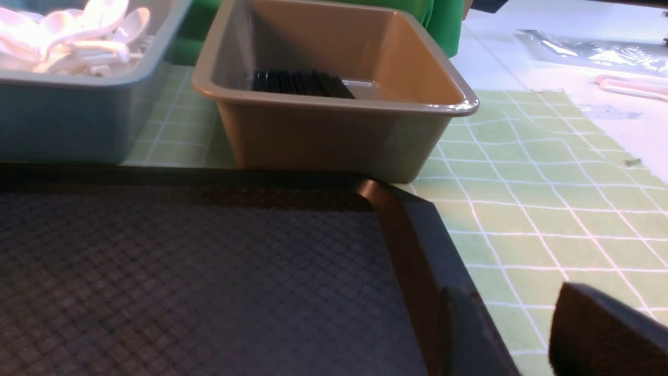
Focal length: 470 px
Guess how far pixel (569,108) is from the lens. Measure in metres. 0.597 m.
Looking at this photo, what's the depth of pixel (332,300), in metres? 0.299 m.
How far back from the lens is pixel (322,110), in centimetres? 34.5 cm.
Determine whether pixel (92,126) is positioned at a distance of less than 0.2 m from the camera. No.
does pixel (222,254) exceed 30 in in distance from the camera No.
